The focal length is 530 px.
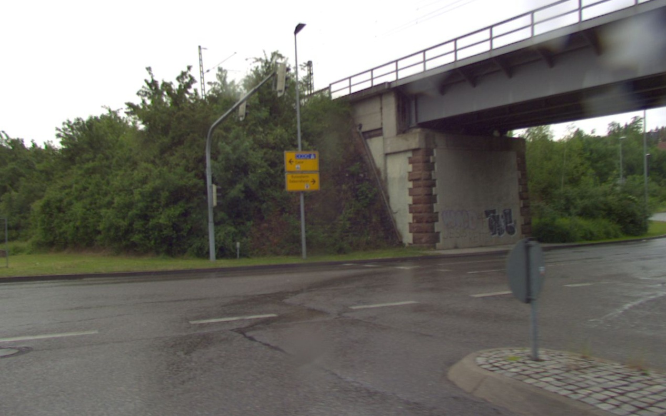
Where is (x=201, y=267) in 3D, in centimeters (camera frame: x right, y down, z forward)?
(-545, 238, 2130)

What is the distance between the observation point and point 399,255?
26.7 metres

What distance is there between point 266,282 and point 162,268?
6633mm

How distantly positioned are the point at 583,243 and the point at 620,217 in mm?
5101

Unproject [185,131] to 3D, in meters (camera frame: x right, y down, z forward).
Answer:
(-7.63, -3.81, 26.66)

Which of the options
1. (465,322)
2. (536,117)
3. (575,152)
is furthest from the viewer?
(575,152)

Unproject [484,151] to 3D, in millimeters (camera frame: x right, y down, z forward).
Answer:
(8511, -3098, 30842)

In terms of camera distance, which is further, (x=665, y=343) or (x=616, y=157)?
(x=616, y=157)

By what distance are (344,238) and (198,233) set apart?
7.47 meters

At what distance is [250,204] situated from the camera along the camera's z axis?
26.1 meters

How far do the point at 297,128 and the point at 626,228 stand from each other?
939 inches

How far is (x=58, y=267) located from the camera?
21198mm

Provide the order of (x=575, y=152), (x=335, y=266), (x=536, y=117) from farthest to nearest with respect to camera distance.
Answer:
(x=575, y=152), (x=536, y=117), (x=335, y=266)

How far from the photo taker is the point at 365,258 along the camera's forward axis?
26.0m

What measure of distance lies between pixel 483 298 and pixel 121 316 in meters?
7.11

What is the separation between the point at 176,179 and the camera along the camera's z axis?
23.9 m

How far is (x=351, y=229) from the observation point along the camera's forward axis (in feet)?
90.4

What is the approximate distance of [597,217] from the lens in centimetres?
3611

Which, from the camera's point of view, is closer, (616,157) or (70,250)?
(70,250)

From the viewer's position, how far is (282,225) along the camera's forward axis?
85.1 ft

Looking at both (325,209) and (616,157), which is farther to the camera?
(616,157)

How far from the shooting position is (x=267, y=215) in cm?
2581

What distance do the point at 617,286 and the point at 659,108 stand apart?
17.9 m
